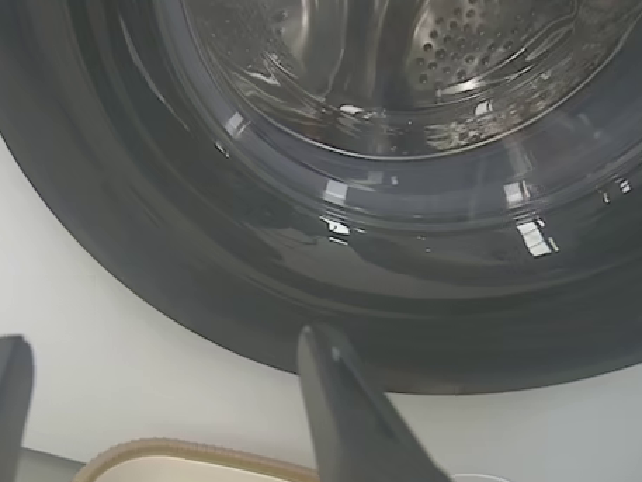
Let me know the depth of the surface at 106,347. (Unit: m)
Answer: 0.476
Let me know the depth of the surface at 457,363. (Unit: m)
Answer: 0.425
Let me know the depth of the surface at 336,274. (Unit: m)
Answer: 0.415
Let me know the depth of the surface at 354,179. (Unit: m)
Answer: 0.444
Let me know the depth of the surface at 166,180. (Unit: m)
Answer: 0.382
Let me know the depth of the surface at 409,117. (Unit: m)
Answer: 0.436
